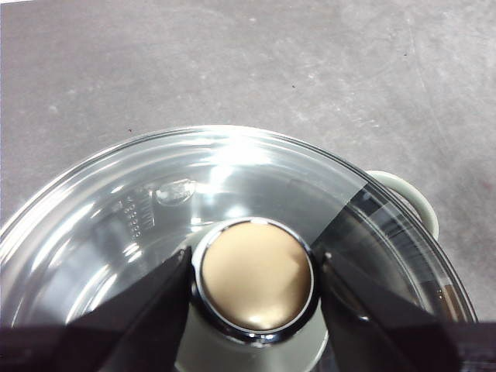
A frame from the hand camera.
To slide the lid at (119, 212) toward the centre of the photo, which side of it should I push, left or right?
left
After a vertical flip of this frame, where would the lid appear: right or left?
left
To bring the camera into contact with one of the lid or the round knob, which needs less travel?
the round knob
